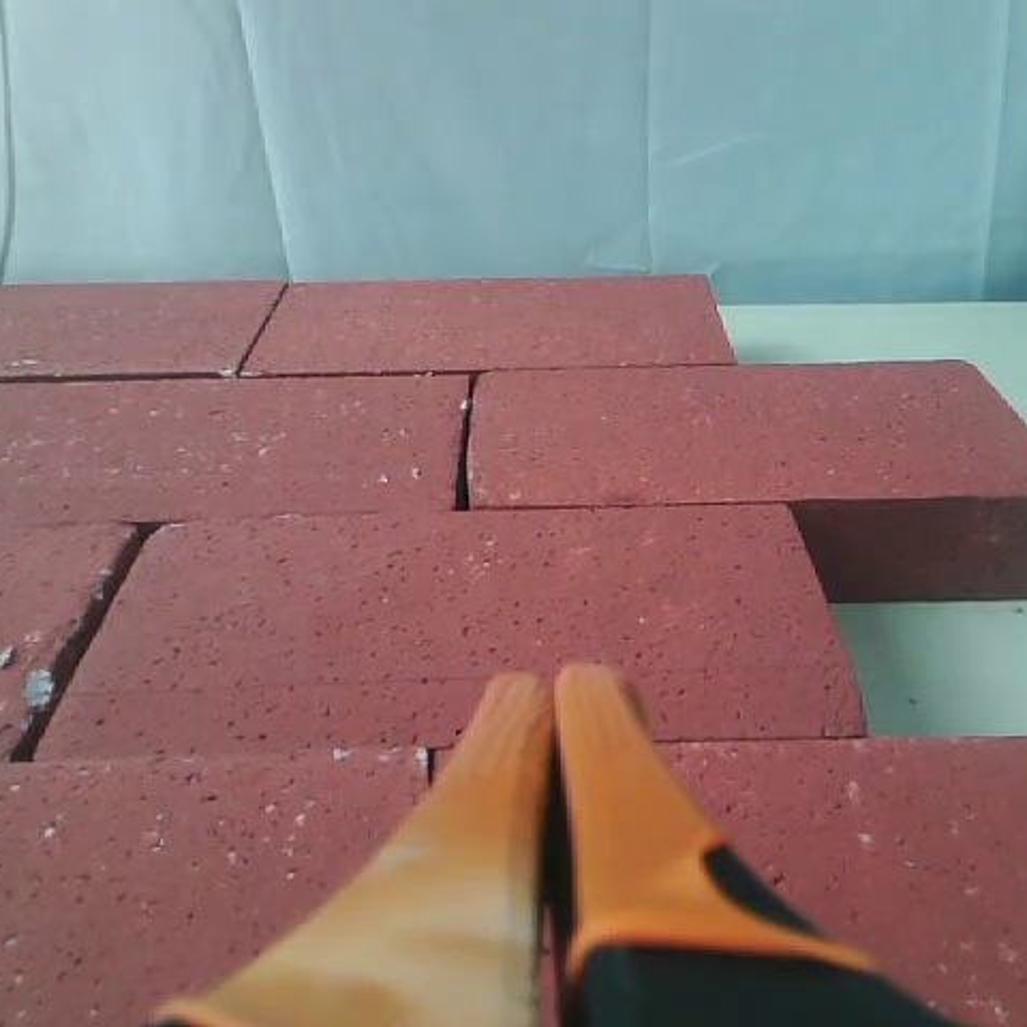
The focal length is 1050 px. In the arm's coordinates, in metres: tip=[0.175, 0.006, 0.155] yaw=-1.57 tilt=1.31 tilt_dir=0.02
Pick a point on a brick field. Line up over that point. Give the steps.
Brick field: pixel (461, 610)
Spot straight below the gripper: below the image
Offset right in the image ≈ -0.039 m
Offset up in the image ≈ 0.178 m
Image right, in the arm's axes = (cos(yaw), sin(yaw)) = (cos(-1.57), sin(-1.57)) = (0.001, -1.000)
Image up, in the arm's axes = (-sin(yaw), cos(yaw)) = (1.000, 0.001)
Move = offset right · image right + offset up · image up = -0.039 · (0.001, -1.000) + 0.178 · (1.000, 0.001) = (0.178, 0.039) m
Goal = tip + move = (0.175, 0.006) + (0.178, 0.039) = (0.353, 0.045) m
Distance to move = √(0.178² + 0.039²) = 0.182 m
Lined up already (within 0.02 m)? 0.182 ≥ 0.02, so no
